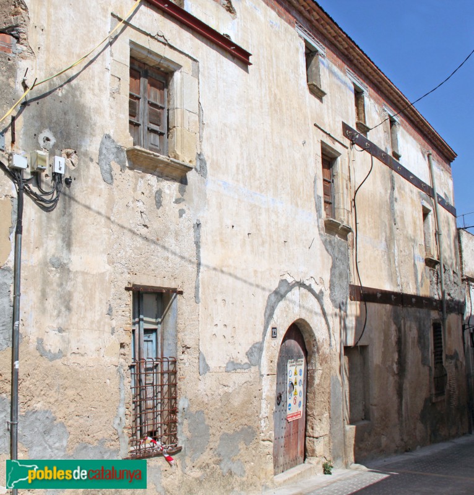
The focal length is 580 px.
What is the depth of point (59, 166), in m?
5.367
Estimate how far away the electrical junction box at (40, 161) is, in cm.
519.5
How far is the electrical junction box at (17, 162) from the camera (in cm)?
503.1
